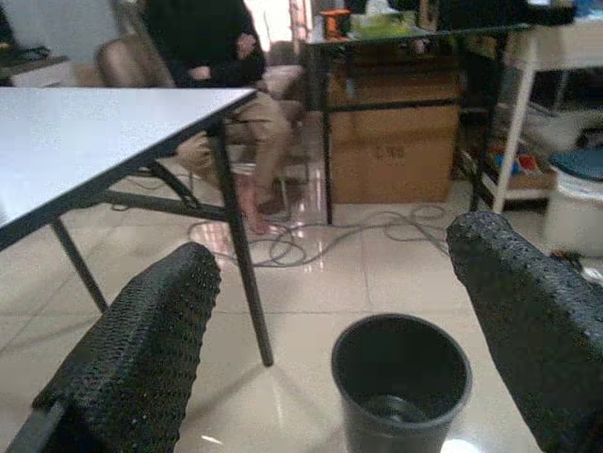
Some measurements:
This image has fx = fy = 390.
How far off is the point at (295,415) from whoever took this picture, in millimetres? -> It's roughly 923 millimetres from the lens.
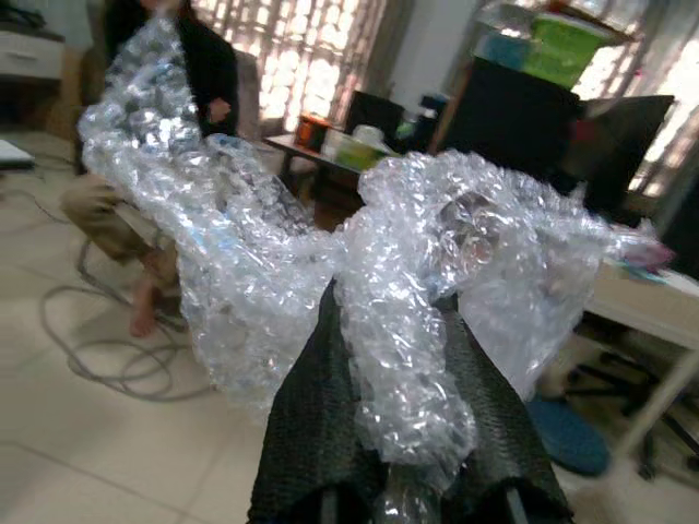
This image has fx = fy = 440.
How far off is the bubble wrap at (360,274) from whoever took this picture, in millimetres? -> It's roughly 80 millimetres from the lens.
